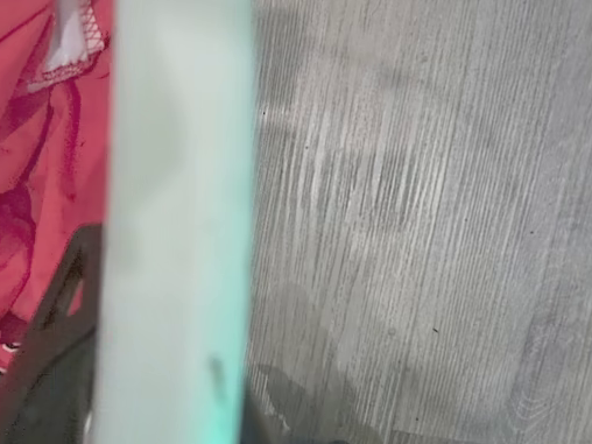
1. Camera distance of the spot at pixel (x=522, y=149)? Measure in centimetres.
Approximately 38.3 cm
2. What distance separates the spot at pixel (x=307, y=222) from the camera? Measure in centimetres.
Approximately 36.5 cm
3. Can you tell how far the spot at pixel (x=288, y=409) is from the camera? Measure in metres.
Approximately 0.380 m
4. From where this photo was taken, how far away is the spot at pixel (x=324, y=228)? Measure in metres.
Approximately 0.369 m
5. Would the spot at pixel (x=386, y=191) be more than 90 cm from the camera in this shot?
No
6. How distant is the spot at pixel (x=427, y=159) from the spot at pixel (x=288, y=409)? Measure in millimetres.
Approximately 172 mm
